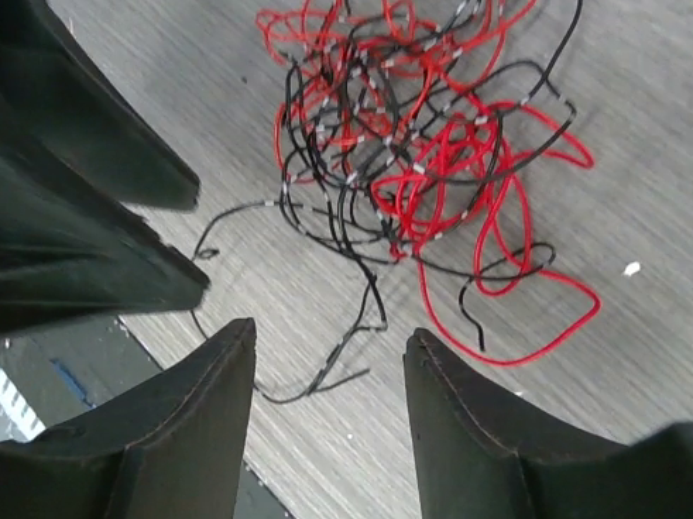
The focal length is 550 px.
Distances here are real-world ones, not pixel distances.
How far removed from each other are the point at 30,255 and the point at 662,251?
0.190m

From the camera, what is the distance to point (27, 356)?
0.335 meters

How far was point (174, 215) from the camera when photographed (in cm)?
26.9

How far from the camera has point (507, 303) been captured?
0.206 m

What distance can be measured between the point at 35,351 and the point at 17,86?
0.700ft

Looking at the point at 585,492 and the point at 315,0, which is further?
the point at 315,0

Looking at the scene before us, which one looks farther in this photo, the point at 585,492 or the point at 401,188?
the point at 401,188

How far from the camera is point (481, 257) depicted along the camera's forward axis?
207 mm

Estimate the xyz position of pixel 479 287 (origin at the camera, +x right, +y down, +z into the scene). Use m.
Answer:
(0.050, 0.010, 0.209)

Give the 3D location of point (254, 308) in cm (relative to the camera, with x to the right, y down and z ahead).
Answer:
(-4.3, 2.3, 25.6)

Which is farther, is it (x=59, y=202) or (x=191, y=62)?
(x=191, y=62)

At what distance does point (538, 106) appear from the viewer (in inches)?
7.49

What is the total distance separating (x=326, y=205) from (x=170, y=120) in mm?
91

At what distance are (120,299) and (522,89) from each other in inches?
5.89

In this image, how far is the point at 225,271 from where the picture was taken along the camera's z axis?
260 mm

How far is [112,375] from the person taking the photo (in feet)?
1.007

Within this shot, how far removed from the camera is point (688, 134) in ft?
0.567

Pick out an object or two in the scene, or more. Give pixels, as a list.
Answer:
- cables (421, 144)
